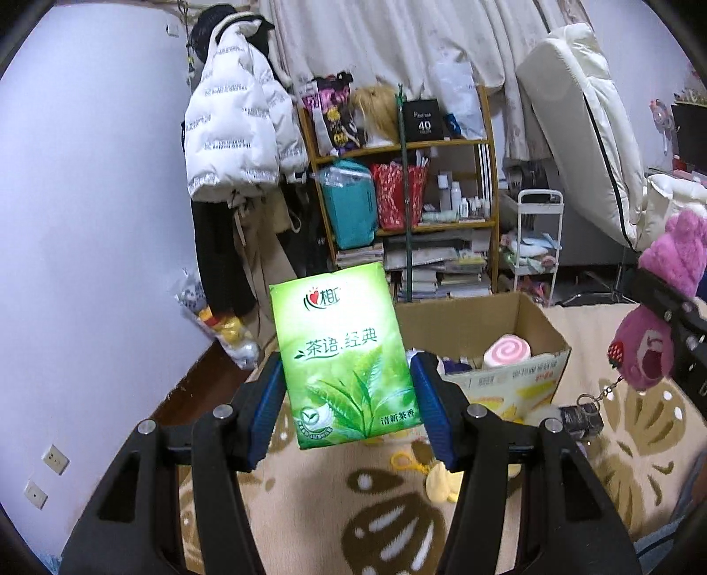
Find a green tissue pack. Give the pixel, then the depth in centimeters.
349,358, 10.2 cm
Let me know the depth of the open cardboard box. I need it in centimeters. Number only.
22.3
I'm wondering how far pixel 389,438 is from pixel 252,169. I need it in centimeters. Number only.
70.5
